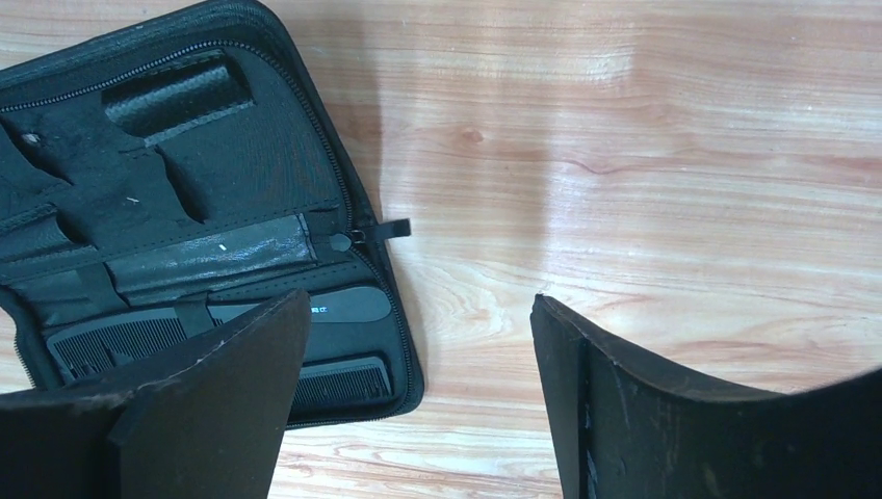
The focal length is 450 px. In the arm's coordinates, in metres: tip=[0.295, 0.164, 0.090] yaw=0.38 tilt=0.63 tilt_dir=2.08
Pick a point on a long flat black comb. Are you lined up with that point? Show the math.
Long flat black comb: pixel (348, 308)
Spot straight below the gripper: (440, 243)
Offset right in the picture ~ -0.046 m
Offset up in the picture ~ -0.031 m
Picture right, in the arm's axes = (cos(yaw), sin(yaw)) = (cos(0.38), sin(0.38)) = (0.929, 0.371)
Picture up, in the arm's axes = (-sin(yaw), cos(yaw)) = (-0.371, 0.929)
Move = offset right * picture right + offset up * picture up = -0.046 * (0.929, 0.371) + (-0.031) * (-0.371, 0.929) = (-0.031, -0.046) m
Target = tip + move = (0.295, 0.164) + (-0.031, -0.046) = (0.264, 0.118) m
Length of the move = sqrt((-0.031)**2 + (-0.046)**2) = 0.055 m
Lined up (within 0.02 m)? 0.055 >= 0.02, so no
